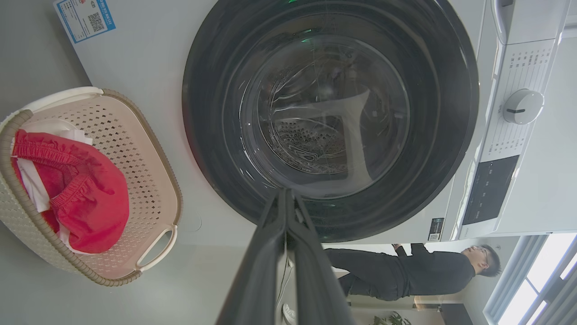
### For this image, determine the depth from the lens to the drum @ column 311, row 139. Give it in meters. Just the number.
0.42

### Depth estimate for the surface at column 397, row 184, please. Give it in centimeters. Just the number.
37

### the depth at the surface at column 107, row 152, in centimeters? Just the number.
38

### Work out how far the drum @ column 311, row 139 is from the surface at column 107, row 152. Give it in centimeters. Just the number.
36

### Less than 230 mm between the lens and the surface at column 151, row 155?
No

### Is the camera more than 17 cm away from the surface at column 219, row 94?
Yes

